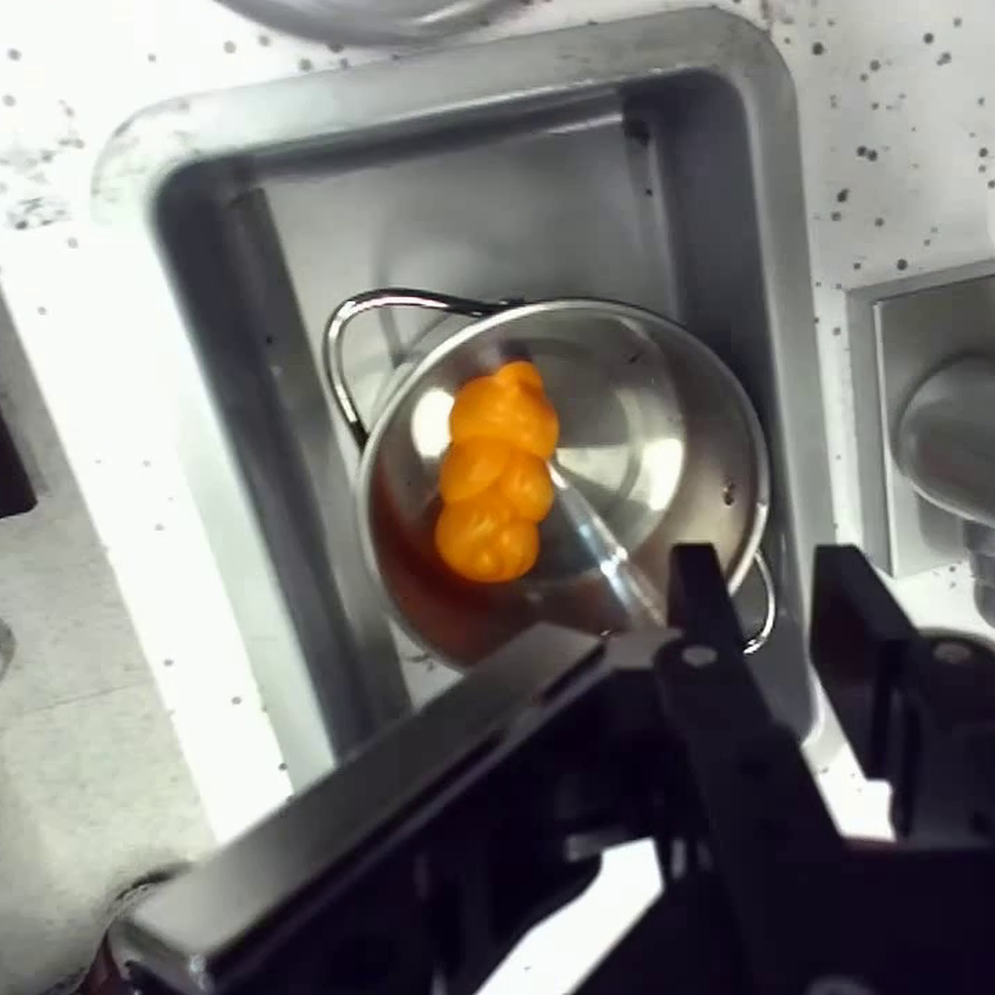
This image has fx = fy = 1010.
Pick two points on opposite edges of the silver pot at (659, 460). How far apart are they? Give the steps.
Physical span ≈ 12.5 cm
Edge pixels: (358, 481), (765, 459)
Span in the image = √((765 − 358)² + (481 − 459)²) = 408 px
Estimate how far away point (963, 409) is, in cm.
31.6
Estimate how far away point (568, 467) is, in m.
0.344
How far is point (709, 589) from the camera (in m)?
0.142
